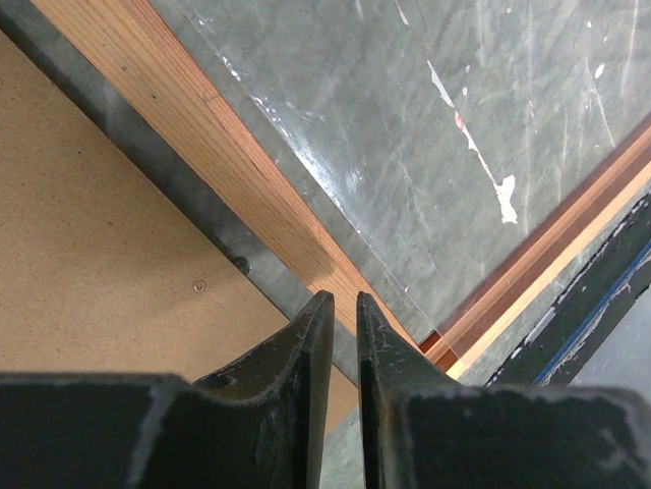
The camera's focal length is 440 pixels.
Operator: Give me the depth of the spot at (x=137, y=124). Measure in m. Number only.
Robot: 0.130
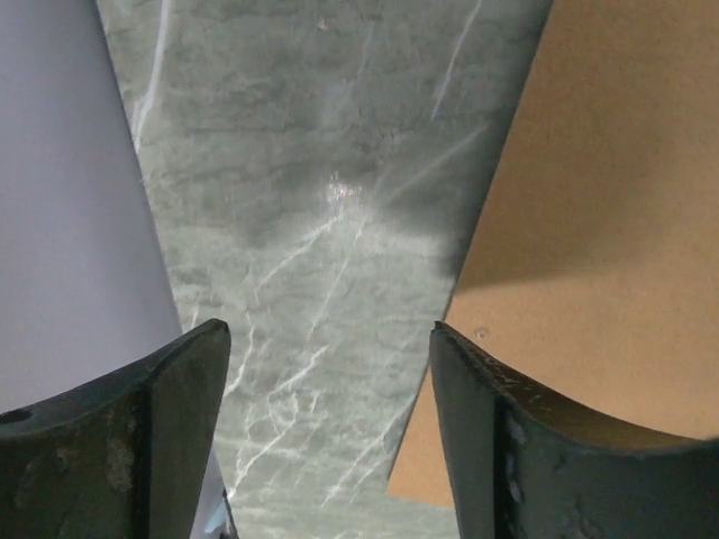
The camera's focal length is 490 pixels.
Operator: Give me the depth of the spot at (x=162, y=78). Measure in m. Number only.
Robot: 0.139
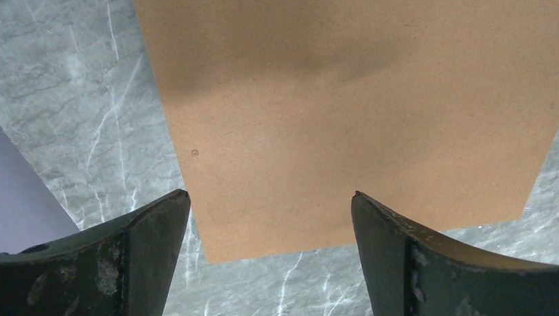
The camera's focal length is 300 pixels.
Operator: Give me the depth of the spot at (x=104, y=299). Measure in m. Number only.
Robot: 0.078
